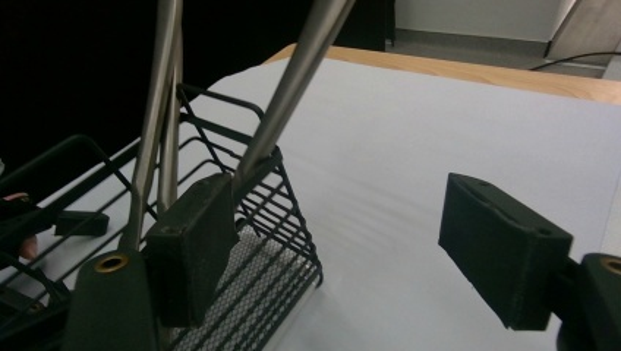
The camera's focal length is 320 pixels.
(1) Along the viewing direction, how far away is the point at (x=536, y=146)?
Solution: ~277 millimetres
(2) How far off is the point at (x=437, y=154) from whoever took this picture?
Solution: ~296 millimetres
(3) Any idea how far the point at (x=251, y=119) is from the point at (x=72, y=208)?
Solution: ~225 millimetres
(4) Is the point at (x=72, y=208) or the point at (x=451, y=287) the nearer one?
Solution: The point at (x=451, y=287)
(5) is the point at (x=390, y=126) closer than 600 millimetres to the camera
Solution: Yes
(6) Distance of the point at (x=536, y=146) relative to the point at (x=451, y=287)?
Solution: ~159 millimetres
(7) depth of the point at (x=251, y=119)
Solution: ~408 millimetres
